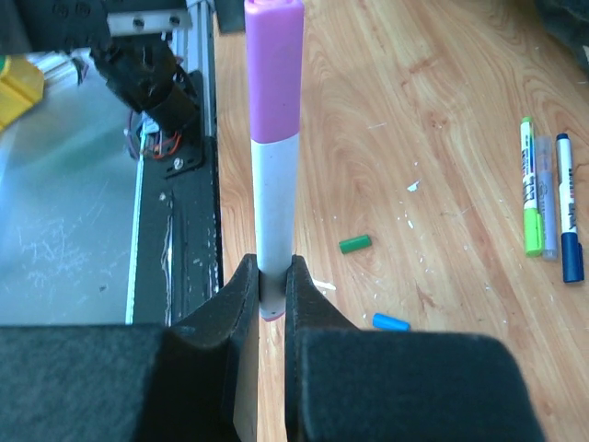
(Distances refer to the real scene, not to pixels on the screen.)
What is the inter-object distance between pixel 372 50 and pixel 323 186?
0.21 metres

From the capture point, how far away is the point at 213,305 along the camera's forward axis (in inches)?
3.64

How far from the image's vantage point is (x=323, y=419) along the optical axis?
0.095ft

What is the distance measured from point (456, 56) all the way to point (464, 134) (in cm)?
11.4

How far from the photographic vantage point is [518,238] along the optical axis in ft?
1.02

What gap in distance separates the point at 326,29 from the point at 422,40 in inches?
5.82

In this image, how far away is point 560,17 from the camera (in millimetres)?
325

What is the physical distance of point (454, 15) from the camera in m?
0.45

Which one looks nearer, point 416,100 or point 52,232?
point 416,100

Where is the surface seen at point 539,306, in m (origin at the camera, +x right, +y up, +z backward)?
(0.200, -0.071, -0.286)

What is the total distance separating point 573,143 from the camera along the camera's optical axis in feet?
1.08

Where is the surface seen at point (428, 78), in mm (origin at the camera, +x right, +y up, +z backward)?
(161, 165, -420)

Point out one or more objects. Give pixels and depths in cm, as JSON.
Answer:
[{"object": "marker pen", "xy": [275, 207], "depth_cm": 10.4}]

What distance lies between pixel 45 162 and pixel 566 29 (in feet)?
2.55

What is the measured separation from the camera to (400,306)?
325 millimetres

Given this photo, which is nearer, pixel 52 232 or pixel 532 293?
pixel 532 293

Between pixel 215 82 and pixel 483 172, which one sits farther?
pixel 215 82

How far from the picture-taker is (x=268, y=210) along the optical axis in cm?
10.5
